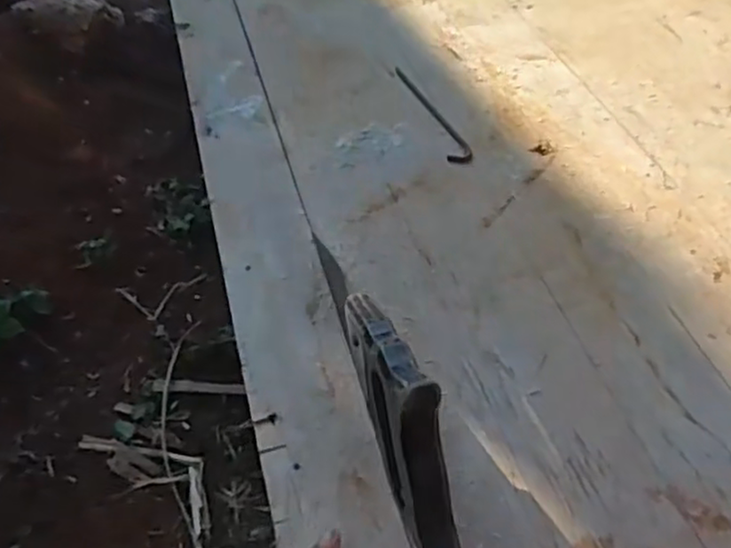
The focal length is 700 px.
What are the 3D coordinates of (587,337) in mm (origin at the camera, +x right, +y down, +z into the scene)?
(206, 59, 633)

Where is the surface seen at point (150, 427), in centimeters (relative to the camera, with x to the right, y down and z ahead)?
(-22.4, 16.1, 74.7)

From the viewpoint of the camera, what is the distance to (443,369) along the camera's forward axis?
0.626m

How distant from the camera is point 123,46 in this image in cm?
119.9

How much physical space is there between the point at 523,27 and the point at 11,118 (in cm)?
75.5

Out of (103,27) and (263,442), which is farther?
(103,27)

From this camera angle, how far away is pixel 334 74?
95.2 cm

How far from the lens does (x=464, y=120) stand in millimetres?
873

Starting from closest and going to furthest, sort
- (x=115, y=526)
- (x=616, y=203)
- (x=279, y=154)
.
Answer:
(x=115, y=526) < (x=616, y=203) < (x=279, y=154)

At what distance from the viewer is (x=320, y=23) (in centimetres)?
105.1

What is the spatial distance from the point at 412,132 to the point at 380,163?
68 mm

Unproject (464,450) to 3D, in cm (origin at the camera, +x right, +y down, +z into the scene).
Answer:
(8.2, 14.6, 57.1)

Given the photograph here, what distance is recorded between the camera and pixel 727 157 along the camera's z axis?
2.548 ft

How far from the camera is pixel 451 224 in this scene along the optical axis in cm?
75.5

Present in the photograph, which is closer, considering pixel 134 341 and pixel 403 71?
pixel 134 341

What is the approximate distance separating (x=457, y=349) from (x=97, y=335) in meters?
0.426

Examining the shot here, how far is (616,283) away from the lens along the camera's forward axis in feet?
2.209

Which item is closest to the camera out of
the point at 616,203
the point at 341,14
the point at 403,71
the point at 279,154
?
the point at 616,203

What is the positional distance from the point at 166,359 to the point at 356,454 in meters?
0.316

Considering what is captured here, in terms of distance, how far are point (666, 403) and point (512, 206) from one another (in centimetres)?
27.3

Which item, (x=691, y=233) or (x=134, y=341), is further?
(x=134, y=341)

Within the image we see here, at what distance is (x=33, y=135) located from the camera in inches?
41.33

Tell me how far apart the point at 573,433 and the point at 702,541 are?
0.123 meters
